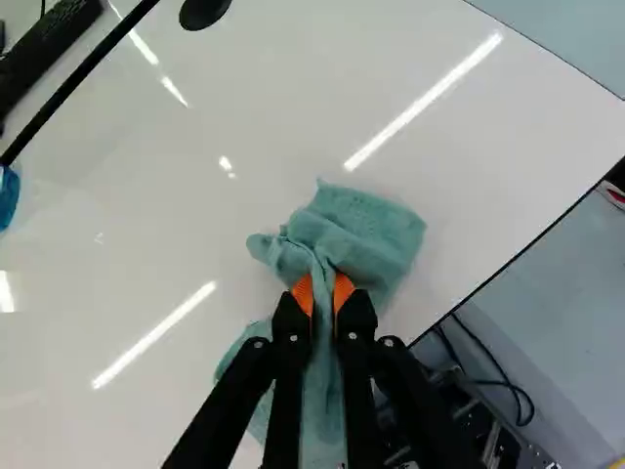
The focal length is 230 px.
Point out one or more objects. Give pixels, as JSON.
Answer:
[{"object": "green towel", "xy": [376, 235]}]

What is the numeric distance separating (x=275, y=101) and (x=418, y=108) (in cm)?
15.9

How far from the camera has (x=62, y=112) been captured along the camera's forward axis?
364mm

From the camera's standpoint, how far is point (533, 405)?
0.772 m

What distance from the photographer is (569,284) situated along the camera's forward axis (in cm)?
80.2

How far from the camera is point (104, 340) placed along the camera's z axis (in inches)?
10.40

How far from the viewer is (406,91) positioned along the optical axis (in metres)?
0.237

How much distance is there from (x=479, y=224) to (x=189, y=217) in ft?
0.973

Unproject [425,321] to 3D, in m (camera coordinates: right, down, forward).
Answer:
(0.087, 0.067, 0.196)

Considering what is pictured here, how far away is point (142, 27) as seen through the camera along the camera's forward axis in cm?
35.5

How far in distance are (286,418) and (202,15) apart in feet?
1.594

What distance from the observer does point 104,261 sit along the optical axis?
0.937ft

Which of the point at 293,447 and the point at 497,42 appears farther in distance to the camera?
the point at 497,42

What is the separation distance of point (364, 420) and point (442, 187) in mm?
196

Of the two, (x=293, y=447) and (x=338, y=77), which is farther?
(x=338, y=77)

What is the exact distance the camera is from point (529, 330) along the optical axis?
0.808 meters

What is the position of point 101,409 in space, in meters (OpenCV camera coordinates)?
(-0.244, 0.184, 0.248)

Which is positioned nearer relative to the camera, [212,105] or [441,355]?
[212,105]
